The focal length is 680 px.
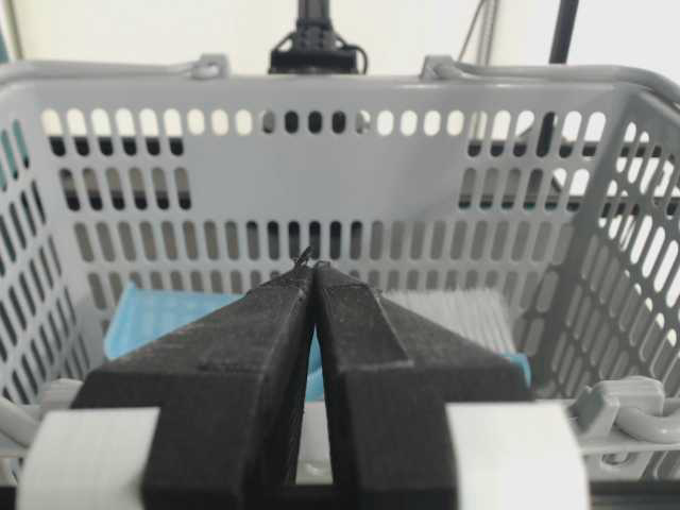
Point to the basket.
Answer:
(319,181)

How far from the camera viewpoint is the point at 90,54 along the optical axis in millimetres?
1050

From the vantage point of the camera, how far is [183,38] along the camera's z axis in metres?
1.030
